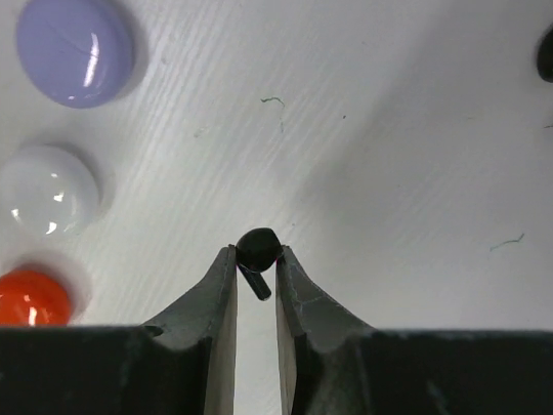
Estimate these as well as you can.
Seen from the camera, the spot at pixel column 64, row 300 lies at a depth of 22.7cm.
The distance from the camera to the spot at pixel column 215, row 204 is 20.5cm.
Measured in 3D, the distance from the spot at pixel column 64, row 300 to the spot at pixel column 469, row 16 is 24.9cm.
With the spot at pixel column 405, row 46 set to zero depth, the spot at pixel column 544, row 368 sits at -13.7cm.
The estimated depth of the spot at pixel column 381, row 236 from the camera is 20.4cm.
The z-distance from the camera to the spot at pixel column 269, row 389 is 25.2cm.
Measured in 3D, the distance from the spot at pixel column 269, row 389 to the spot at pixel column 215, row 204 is 12.9cm.
